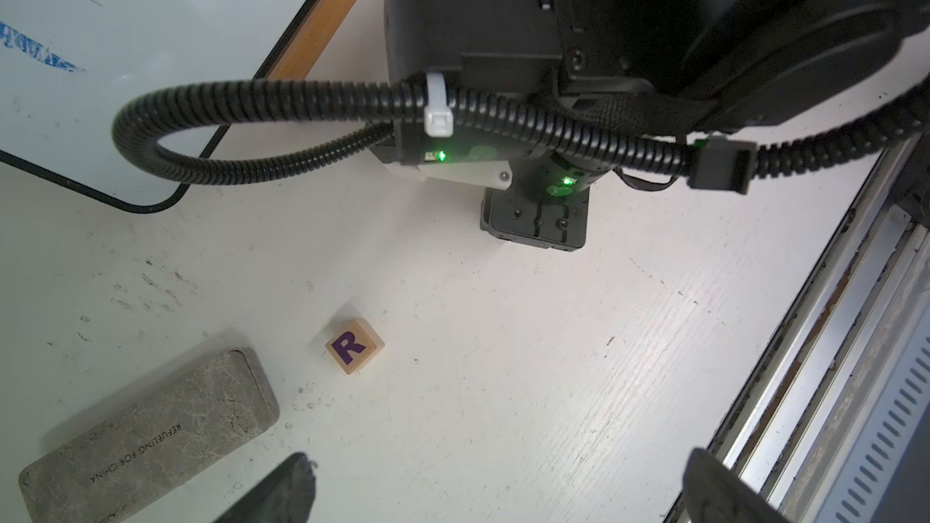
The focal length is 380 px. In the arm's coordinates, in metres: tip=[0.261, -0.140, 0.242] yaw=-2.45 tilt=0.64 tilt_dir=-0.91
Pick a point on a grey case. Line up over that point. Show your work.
Grey case: pixel (147, 449)
Going straight down, the gripper lands at: (495, 369)
Error right in the image ≈ -0.253 m
Error up in the image ≈ -0.047 m
Image right, in the arm's axes = (cos(yaw), sin(yaw)) = (cos(-2.45), sin(-2.45)) = (-0.770, -0.638)
Image up, in the arm's axes = (-sin(yaw), cos(yaw)) = (0.638, -0.770)
Move = error right × image right + error up × image up = -0.253 × (-0.770, -0.638) + (-0.047) × (0.638, -0.770) = (0.165, 0.198) m
Target = tip + move = (0.261, -0.140) + (0.165, 0.198) = (0.426, 0.058) m
Distance to move = √(0.165² + 0.198²) = 0.258 m
Already lined up (within 0.02 m)? 0.258 ≥ 0.02, so no
